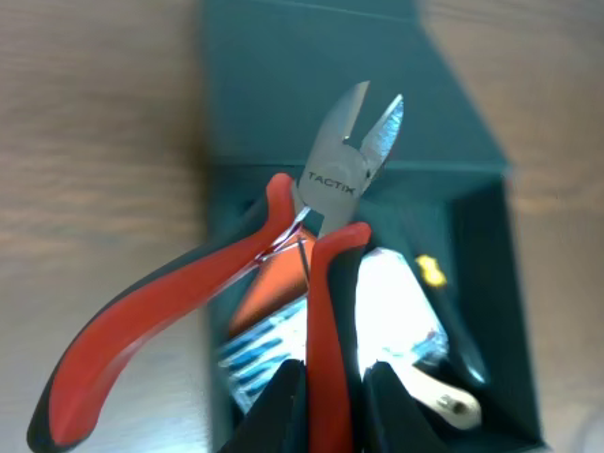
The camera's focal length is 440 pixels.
- pixel column 293, row 403 camera distance: 7.3 centimetres
- range to pixel column 64, row 57: 31.0 centimetres
- pixel column 383, row 75 depth: 32.4 centimetres
- depth reading for pixel column 263, row 326: 28.9 centimetres
- pixel column 152, row 78 depth value: 32.3 centimetres
- estimated 3D distance, pixel column 64, row 57 to pixel column 293, row 403: 31.8 centimetres
- pixel column 443, row 212 distance to camera: 35.6 centimetres
